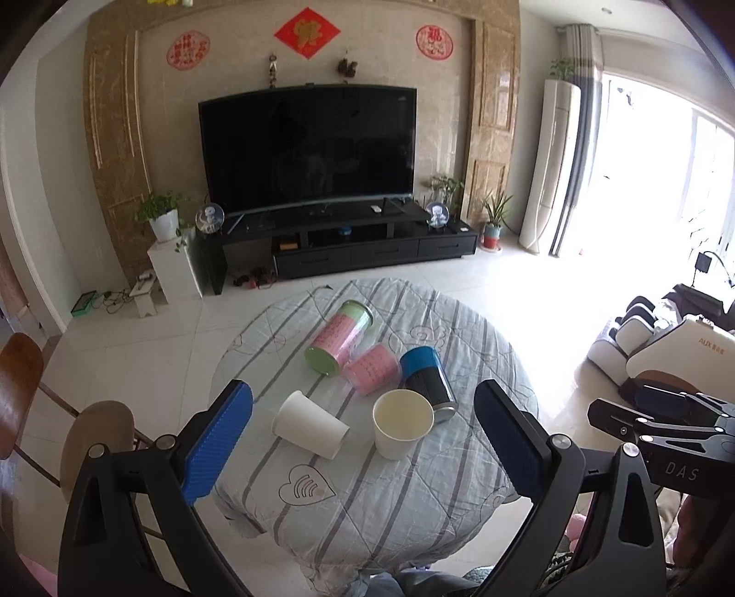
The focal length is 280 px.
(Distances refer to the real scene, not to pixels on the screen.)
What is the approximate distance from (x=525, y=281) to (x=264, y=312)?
2061 millimetres

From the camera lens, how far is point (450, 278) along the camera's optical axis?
1.97m

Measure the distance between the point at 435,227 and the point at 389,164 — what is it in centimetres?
58.8

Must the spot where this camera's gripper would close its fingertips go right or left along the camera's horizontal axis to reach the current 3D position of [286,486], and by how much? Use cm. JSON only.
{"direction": "left", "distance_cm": 9.7}

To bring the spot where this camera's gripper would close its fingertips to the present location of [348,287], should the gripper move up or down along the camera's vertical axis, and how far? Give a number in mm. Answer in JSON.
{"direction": "up", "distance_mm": 68}

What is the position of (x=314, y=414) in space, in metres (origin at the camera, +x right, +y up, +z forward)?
(-0.059, -0.144, 0.340)

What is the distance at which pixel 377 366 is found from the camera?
41.4 centimetres

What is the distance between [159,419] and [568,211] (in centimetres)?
346.4

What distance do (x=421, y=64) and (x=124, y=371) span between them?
286.1 cm

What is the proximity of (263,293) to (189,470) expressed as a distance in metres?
1.86

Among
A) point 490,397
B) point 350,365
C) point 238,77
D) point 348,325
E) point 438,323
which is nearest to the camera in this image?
point 490,397

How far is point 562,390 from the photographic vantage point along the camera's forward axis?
1175 millimetres

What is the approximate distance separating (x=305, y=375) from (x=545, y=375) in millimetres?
1386

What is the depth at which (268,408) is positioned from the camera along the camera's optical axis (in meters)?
0.40

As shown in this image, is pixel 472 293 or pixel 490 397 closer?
pixel 490 397

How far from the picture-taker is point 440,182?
2109 mm

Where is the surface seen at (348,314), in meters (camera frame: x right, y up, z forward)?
(-0.020, -0.021, 0.488)

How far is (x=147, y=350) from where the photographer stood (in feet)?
4.48

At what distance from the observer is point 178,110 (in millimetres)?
1266

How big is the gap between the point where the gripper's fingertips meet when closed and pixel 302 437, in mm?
248

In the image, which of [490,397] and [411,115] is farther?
[411,115]

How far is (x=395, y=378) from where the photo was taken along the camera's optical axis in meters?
0.44

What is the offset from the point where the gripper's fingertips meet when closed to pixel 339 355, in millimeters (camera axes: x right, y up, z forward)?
(-32, -48, 301)

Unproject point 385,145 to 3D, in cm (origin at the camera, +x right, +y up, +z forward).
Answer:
(16.5, 105.9, 170.3)

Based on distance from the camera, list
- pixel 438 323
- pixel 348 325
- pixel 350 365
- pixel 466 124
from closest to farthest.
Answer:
pixel 350 365
pixel 348 325
pixel 438 323
pixel 466 124

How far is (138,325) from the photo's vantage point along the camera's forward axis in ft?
5.02

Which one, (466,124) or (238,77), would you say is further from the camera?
(466,124)
